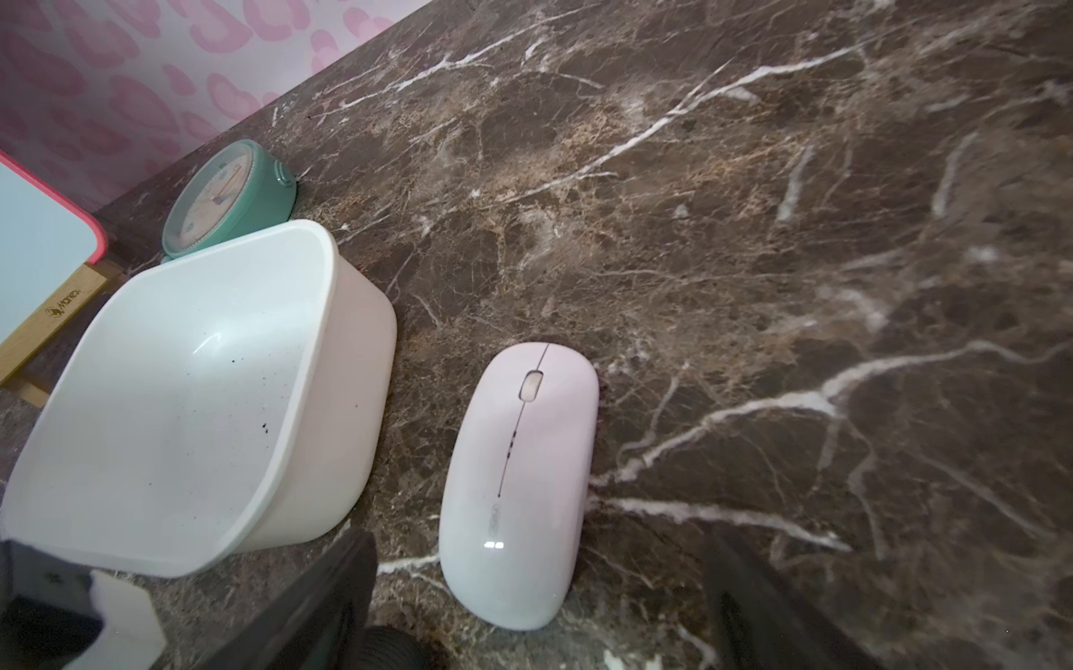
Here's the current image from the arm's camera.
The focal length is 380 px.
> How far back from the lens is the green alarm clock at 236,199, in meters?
About 0.323 meters.
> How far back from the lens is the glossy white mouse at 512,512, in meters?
About 0.143 meters.
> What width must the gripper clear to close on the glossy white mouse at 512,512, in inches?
About 2.3 inches.
